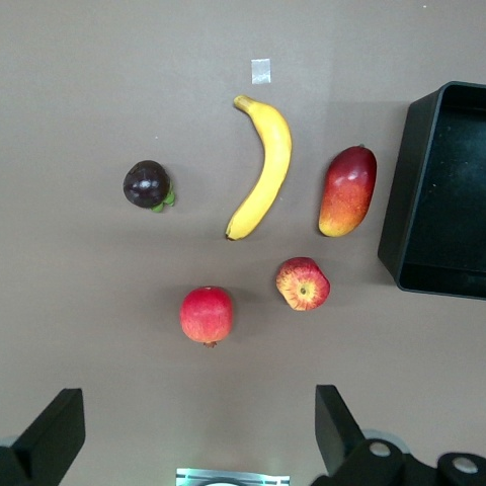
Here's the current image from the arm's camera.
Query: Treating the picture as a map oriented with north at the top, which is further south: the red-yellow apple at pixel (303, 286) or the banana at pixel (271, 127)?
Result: The red-yellow apple.
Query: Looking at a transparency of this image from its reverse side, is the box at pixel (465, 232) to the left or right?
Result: Left.
